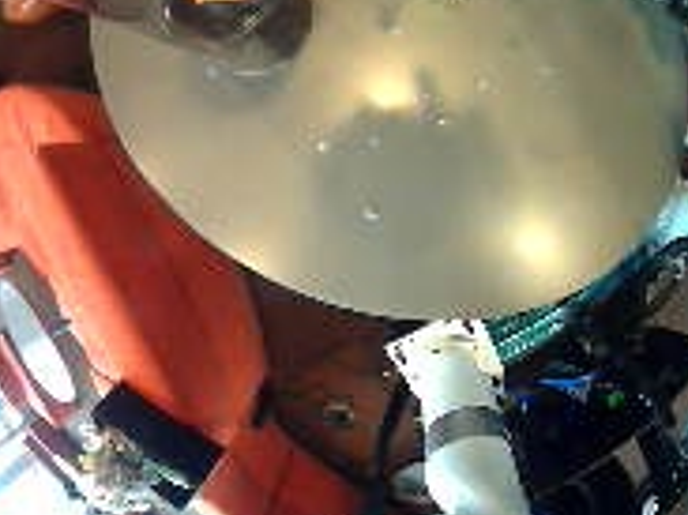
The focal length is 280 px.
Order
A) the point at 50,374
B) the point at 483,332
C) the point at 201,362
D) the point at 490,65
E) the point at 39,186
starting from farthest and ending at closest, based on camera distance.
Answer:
the point at 50,374
the point at 201,362
the point at 39,186
the point at 483,332
the point at 490,65

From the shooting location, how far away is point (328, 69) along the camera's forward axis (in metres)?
0.237

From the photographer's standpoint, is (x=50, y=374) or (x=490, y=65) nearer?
(x=490, y=65)

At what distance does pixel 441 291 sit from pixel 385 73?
22.5cm

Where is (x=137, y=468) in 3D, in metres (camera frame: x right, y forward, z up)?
(-0.579, 0.591, -0.681)

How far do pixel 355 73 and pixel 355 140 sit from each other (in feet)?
0.215

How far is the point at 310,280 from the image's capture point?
31.4 centimetres

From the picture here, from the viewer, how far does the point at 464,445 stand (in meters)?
0.243

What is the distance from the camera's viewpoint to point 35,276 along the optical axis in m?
0.922

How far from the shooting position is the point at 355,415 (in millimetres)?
1336

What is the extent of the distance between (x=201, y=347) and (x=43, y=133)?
1047mm

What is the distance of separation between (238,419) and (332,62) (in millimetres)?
1106

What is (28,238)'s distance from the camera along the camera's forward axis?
0.749 m

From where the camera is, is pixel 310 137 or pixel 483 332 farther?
pixel 483 332

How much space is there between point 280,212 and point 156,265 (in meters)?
0.598

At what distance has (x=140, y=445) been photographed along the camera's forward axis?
1.721 feet

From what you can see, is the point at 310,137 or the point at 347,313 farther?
the point at 347,313

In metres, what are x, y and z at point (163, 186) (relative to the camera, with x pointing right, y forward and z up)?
(-0.219, 0.291, 0.088)

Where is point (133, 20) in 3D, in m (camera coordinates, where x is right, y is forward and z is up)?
(-0.113, 0.096, 0.138)

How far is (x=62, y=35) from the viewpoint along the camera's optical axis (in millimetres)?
767

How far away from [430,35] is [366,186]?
16.0 cm

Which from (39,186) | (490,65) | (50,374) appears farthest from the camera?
(50,374)

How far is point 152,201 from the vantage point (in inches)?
29.33
